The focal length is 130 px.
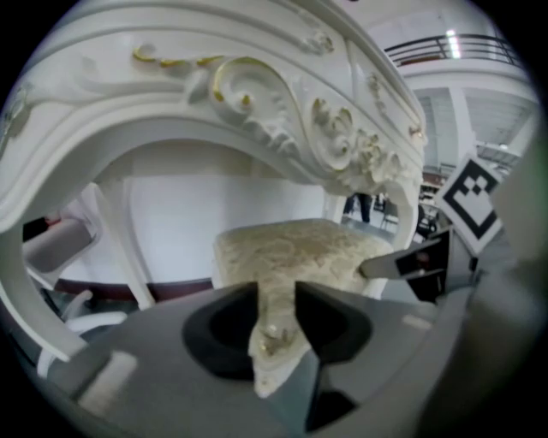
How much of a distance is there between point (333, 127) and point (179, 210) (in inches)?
19.08

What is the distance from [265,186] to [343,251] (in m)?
0.399

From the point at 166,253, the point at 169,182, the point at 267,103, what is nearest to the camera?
the point at 267,103

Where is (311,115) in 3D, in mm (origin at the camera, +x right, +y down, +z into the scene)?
(23, -65, 65)

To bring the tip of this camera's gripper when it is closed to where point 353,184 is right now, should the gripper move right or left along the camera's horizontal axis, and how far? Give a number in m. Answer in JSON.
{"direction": "right", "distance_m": 0.064}

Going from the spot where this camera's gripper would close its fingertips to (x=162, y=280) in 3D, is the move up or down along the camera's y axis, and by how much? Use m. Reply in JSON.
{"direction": "down", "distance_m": 0.198}

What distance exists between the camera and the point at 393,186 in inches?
7.17

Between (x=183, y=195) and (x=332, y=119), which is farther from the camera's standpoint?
(x=183, y=195)

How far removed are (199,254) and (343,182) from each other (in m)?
0.537

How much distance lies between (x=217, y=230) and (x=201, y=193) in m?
0.149

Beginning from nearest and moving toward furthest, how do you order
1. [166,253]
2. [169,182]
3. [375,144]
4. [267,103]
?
[267,103]
[375,144]
[169,182]
[166,253]

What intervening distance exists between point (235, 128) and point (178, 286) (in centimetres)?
64.6

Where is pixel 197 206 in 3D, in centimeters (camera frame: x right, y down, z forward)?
(-26.7, -4.9, 41.4)

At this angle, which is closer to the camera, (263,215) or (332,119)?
(332,119)

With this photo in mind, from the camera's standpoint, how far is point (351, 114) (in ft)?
0.269

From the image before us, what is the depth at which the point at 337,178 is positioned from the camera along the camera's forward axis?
94 mm

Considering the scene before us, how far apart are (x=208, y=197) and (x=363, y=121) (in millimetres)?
456

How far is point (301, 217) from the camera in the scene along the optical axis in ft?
2.086

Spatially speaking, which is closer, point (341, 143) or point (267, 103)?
point (267, 103)

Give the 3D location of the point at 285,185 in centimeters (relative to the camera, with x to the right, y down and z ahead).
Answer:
(5.0, -15.1, 54.1)

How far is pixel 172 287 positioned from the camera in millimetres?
439

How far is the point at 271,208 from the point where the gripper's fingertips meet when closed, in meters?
0.447

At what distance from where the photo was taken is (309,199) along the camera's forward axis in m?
0.624

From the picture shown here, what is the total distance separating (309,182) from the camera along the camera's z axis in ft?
0.311

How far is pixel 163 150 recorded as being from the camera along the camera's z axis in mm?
307

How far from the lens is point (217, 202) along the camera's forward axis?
44.3cm

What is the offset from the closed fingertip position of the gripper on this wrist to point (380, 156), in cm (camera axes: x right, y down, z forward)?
(11.4, -12.6, 0.5)
